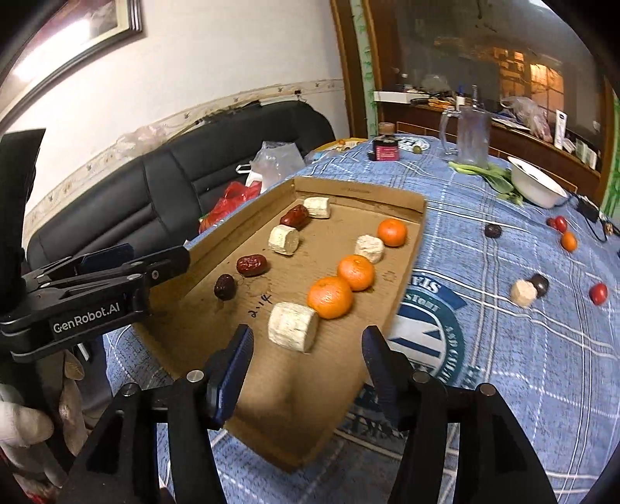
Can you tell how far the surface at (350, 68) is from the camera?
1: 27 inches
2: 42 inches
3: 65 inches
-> 2: 42 inches
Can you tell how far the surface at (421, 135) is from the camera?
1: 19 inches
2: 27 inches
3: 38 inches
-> 3: 38 inches
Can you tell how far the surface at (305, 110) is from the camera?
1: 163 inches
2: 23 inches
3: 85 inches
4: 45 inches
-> 4: 45 inches
